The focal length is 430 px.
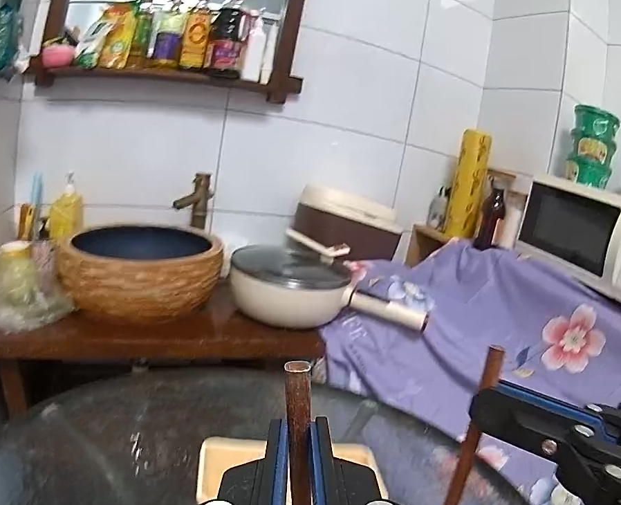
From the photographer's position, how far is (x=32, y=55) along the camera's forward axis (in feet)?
2.82

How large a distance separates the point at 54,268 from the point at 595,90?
1687 millimetres

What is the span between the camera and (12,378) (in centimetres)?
68.9

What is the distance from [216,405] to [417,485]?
324 mm

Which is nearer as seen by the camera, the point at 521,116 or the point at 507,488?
the point at 507,488

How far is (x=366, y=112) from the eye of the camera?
1.29m

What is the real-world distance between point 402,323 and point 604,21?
1.33 metres

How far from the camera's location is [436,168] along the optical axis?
4.700 feet

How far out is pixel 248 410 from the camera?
0.61 meters

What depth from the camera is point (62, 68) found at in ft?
2.86

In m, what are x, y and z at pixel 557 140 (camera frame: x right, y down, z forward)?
(0.750, -0.370, 1.118)

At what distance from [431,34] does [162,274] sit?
3.838ft

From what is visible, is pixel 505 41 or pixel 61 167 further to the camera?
pixel 505 41

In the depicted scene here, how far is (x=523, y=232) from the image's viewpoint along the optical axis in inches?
44.24

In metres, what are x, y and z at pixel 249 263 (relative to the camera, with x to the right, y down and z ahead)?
(-0.132, 0.024, 0.927)

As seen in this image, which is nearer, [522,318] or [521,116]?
[522,318]

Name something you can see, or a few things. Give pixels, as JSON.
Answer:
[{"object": "brown chopstick", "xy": [299, 477]}, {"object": "glass counter", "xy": [80, 477]}]

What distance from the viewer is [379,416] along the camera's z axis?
0.65 metres
